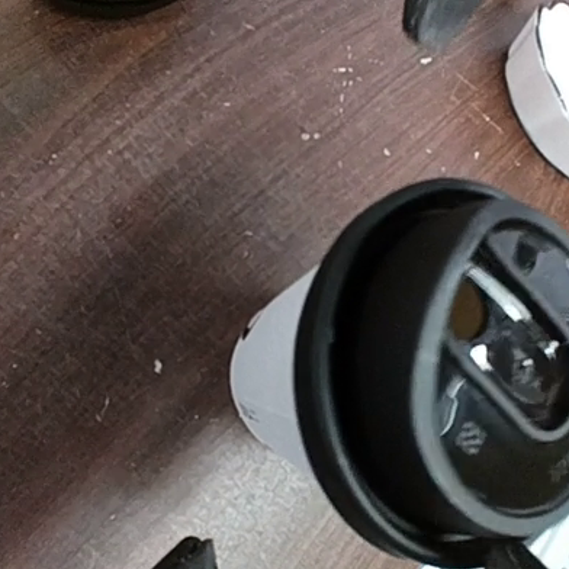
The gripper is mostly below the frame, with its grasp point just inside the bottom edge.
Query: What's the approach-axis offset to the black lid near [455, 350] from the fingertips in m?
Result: 0.014 m
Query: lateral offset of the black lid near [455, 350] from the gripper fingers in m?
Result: right 0.018 m
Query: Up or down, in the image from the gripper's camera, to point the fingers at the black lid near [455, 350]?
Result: up
